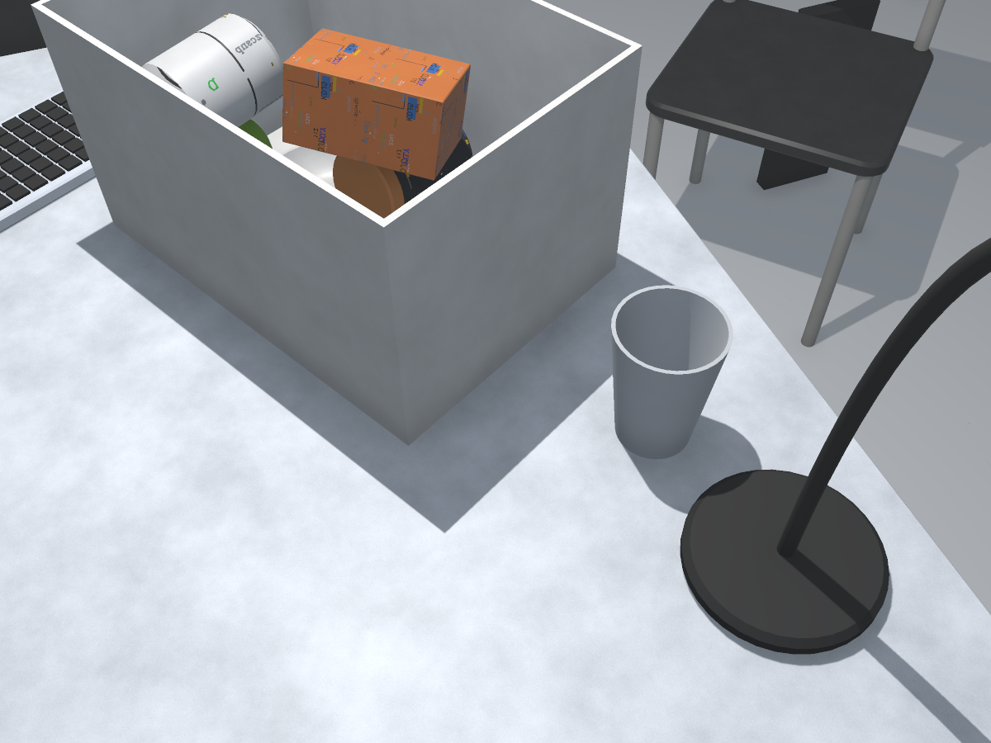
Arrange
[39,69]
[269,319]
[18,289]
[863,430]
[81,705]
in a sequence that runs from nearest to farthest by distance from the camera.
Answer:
[81,705], [269,319], [18,289], [39,69], [863,430]

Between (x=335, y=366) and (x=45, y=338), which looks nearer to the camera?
(x=335, y=366)

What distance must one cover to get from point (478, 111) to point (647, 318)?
0.274m

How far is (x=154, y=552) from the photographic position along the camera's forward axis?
2.342 ft

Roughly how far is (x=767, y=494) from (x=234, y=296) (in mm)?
448

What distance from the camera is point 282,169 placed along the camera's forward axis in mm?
650

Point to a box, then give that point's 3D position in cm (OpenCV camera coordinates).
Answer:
[374, 102], at (-9.1, -20.3, 76.9)

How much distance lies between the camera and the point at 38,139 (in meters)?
0.993

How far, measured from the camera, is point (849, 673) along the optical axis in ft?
2.152

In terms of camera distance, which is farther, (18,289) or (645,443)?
(18,289)

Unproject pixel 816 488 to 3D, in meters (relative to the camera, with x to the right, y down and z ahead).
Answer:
(0.196, 0.072, 0.623)

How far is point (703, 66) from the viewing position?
6.194 ft

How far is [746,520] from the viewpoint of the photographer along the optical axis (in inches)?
27.92

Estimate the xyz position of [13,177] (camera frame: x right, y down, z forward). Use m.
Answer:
(-0.454, -0.183, 0.960)

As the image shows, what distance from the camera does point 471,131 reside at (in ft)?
3.004

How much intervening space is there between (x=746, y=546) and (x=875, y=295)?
1.604m

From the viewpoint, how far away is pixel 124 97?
0.752m

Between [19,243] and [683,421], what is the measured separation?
61.6cm
